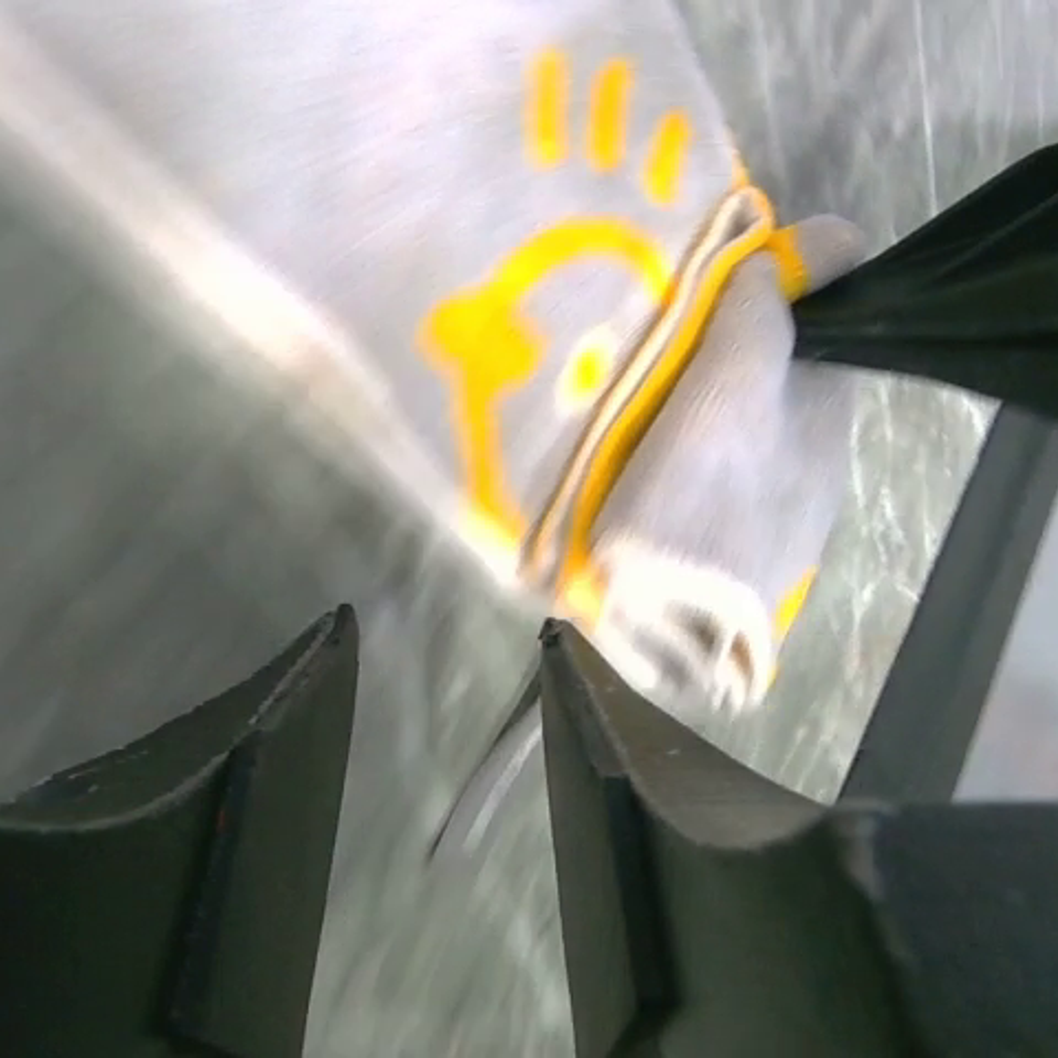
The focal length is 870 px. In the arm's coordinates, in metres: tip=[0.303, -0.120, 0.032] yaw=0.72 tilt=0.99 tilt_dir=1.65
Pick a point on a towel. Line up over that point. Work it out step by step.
Towel: at (441, 201)
Where the gripper would land: (366, 611)
Gap right in the image ≈ 0.013 m
Gap up in the image ≈ 0.077 m
Image right, in the arm's axes = (cos(yaw), sin(yaw)) = (cos(0.72), sin(0.72)) = (0.752, 0.659)
Image up, in the arm's axes = (-sin(yaw), cos(yaw)) = (-0.659, 0.752)
Move = gap right · image right + gap up · image up = 0.013 · (0.752, 0.659) + 0.077 · (-0.659, 0.752) = (-0.041, 0.066) m
Target = tip + move = (0.303, -0.120) + (-0.041, 0.066) = (0.262, -0.054) m
Distance to move = √((-0.041)² + 0.066²) = 0.078 m
Lined up before moving (within 0.02 m)? 0.078 ≥ 0.02, so no
